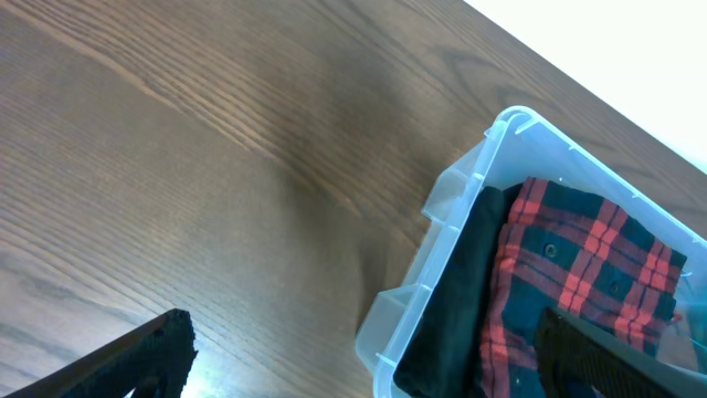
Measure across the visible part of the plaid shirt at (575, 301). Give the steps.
True size ≈ 17.1 cm
Endpoints: (492, 282), (666, 323)
Size in pixels = √((666 - 492)² + (323 - 282)²) = 179 px
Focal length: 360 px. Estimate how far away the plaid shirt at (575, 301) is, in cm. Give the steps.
Distance from the camera = focal length × true size / size in pixels = 360 × 17.1 / 179 = 34.4 cm
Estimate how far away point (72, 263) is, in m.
0.314
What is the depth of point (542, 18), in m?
0.483
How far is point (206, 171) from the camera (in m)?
0.363
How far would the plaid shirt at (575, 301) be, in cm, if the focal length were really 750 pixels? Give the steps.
Distance from the camera = focal length × true size / size in pixels = 750 × 17.1 / 179 = 71.6 cm
